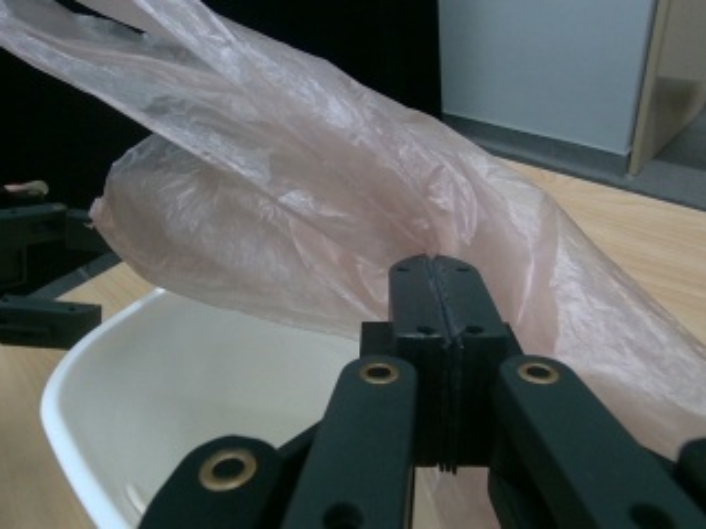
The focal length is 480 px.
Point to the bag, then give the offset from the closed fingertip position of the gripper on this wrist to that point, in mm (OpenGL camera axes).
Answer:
[285,188], offset (-38, 31, -42)

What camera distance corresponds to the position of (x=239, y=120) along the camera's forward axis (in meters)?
0.15

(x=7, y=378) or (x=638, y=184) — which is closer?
(x=7, y=378)

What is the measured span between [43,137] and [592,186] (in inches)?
41.06

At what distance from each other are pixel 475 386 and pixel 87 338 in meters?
0.17

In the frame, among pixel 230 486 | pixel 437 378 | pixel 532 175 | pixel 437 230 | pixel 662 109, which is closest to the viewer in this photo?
pixel 230 486

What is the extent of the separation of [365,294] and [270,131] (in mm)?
59

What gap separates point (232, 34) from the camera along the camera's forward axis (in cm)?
16.0

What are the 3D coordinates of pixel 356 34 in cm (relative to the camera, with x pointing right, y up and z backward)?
(1.2, 67.7, -140.4)

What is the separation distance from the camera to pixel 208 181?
0.18 m

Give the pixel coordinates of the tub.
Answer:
(157, 386)

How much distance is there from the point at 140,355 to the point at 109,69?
113 millimetres

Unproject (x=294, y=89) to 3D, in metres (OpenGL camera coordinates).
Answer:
(-0.018, 0.055, -0.153)

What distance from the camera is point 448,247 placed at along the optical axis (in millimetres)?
135

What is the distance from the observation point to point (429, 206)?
0.14 metres

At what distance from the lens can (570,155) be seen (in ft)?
5.12

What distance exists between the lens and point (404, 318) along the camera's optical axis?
0.278ft

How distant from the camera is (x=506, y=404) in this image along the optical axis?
2.58 inches

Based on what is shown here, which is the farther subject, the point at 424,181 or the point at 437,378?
the point at 424,181
